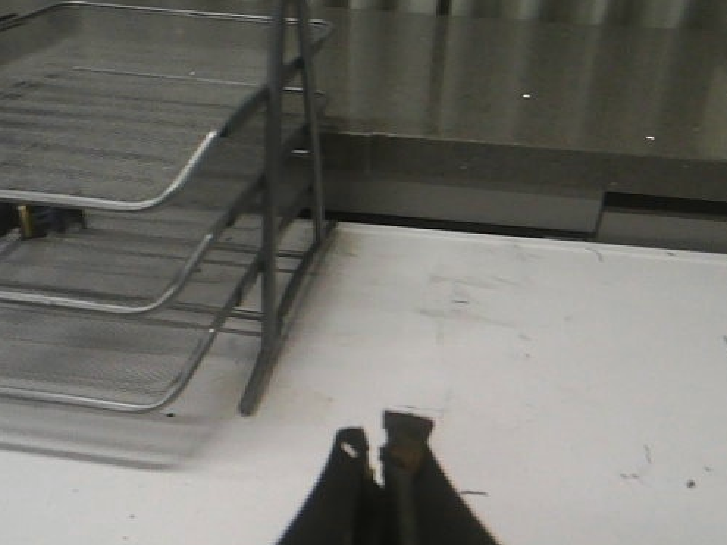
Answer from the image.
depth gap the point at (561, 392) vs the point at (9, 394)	7.7 cm
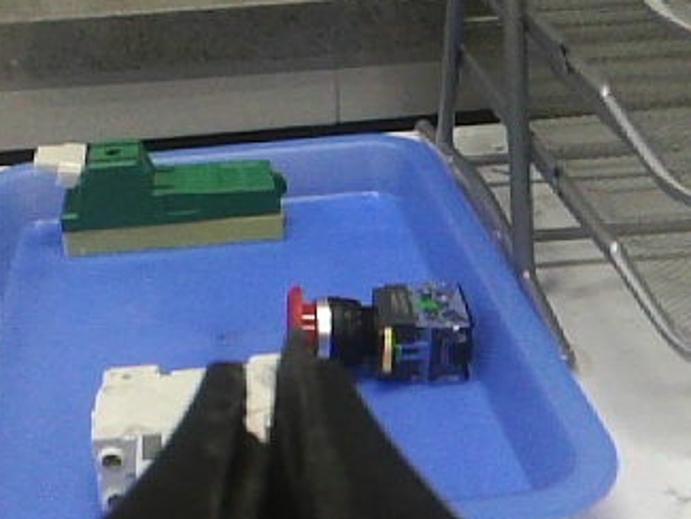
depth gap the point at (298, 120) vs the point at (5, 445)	28.2 cm
